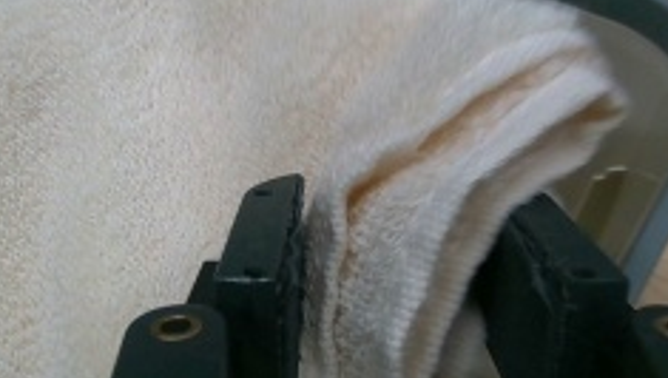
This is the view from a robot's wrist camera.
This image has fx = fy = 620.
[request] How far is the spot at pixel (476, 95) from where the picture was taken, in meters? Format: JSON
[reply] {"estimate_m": 0.097}
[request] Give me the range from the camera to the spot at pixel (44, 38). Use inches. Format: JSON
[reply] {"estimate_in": 6.8}
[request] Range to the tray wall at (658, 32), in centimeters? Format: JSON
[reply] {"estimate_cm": 15.2}
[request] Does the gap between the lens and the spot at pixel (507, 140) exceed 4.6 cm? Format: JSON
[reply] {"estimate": true}
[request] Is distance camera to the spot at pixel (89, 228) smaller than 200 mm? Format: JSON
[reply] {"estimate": true}
